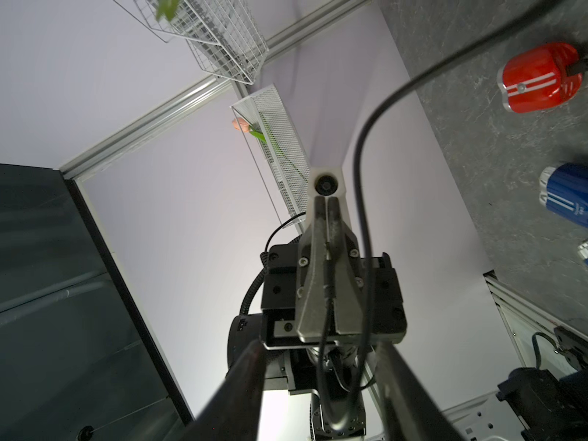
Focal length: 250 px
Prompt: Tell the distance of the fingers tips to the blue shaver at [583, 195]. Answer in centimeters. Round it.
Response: 31

